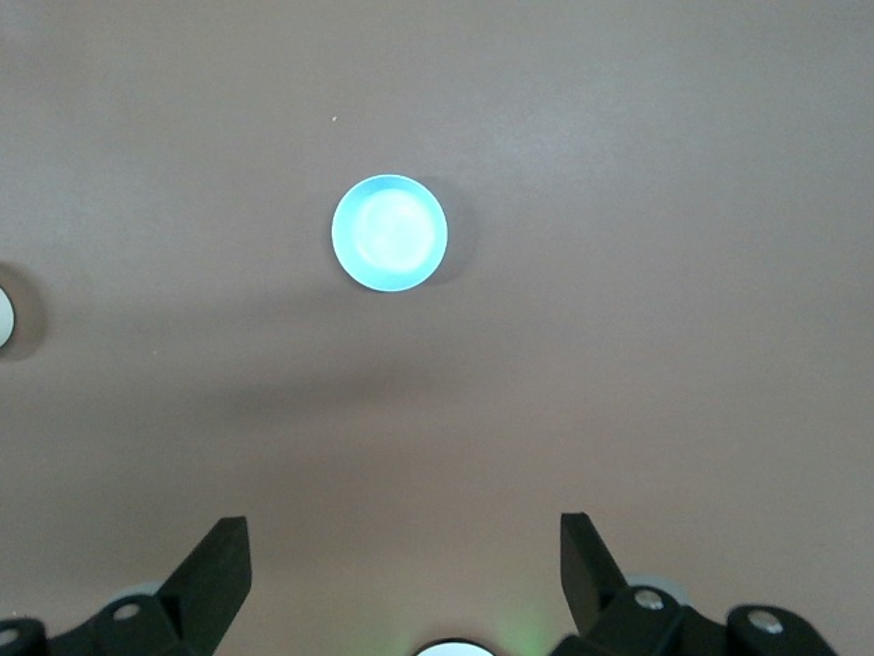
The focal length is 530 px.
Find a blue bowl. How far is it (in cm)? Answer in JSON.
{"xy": [389, 231], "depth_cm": 58.3}
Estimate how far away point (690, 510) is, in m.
0.654
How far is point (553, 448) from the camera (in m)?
0.642
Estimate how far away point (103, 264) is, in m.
0.609
